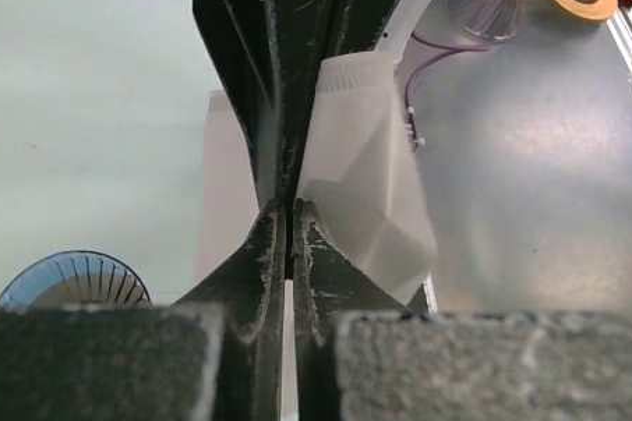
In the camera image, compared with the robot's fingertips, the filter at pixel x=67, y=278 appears lower.
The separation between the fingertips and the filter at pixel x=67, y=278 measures 271 mm.
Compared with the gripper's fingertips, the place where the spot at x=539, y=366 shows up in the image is lower.
